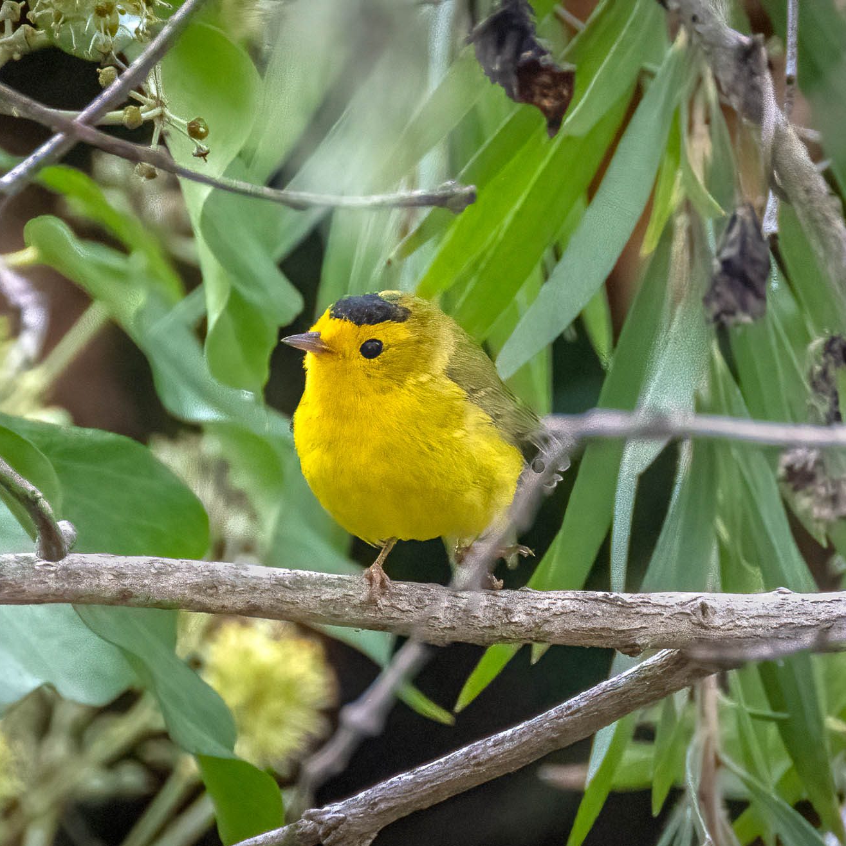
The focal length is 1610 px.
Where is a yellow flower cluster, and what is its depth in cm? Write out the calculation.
Pixel: (269, 686)
Edge pixels: (233, 619), (303, 752)
Size in pixels = sqrt((303 - 233)^2 + (752 - 619)^2) = 150 px
Actual size: about 4.5 cm
Depth = focal length * actual size / size in pixels = 1610 * 4.5 / 150 = 48.3 cm
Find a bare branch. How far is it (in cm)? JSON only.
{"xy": [157, 154], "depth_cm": 28.1}
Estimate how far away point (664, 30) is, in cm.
38.5
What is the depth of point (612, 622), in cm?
35.1
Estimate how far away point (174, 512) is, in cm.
39.8
